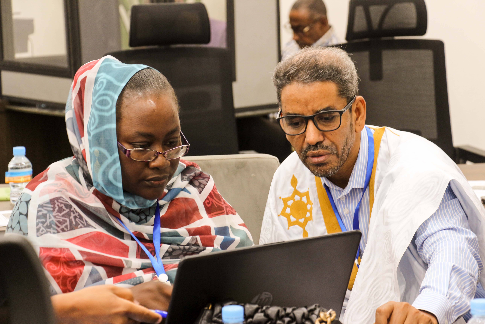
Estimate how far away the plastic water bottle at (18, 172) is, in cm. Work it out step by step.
Opposite edges: (15, 146), (15, 203)
True span ≈ 14.0 cm
Span in the image = 203 − 146 = 57 px
Focal length ≈ 1330 px
Depth = focal length × true span ÷ span in the image = 1330 × 14.0 ÷ 57 = 326.7 cm
